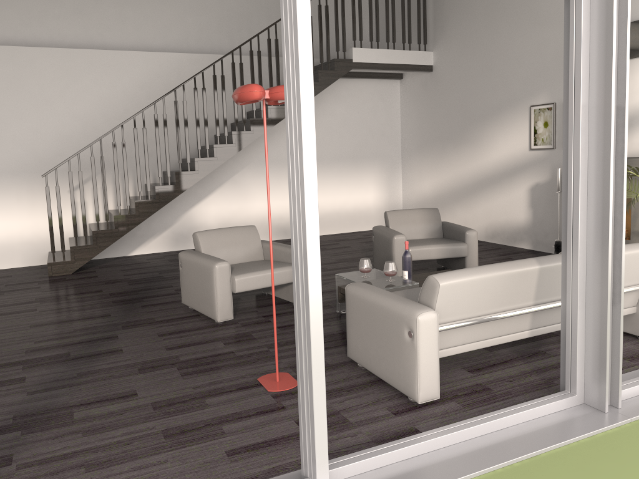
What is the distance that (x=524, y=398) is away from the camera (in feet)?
10.1

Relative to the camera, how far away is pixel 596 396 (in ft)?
9.39

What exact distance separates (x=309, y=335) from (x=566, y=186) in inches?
66.0

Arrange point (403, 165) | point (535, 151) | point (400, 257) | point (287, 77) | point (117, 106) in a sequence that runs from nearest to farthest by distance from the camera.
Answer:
point (287, 77), point (400, 257), point (535, 151), point (117, 106), point (403, 165)

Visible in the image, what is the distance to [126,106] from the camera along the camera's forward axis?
8.10m

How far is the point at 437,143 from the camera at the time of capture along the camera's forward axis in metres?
9.17

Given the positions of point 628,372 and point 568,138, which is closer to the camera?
point 568,138

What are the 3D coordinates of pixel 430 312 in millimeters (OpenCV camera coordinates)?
(593, 507, 2958)

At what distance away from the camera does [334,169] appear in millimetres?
9616

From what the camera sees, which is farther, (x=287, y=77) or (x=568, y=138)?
(x=568, y=138)

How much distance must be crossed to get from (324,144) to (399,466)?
746 centimetres

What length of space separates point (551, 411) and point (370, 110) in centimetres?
757

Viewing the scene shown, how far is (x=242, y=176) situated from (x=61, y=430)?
6275 mm

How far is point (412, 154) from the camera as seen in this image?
9854 mm

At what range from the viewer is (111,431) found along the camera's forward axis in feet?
9.44

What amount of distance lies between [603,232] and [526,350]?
1336 mm

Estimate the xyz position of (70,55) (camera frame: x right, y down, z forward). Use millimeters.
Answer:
(-3480, -2267, 7720)

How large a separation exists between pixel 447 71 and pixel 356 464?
749 cm

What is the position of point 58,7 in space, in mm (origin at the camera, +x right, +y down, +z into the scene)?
(-4004, -3243, 8498)

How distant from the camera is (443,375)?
11.2 ft

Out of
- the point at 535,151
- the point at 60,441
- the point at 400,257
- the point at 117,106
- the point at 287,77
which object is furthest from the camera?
the point at 117,106

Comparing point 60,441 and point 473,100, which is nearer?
point 60,441

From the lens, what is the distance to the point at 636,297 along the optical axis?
384cm
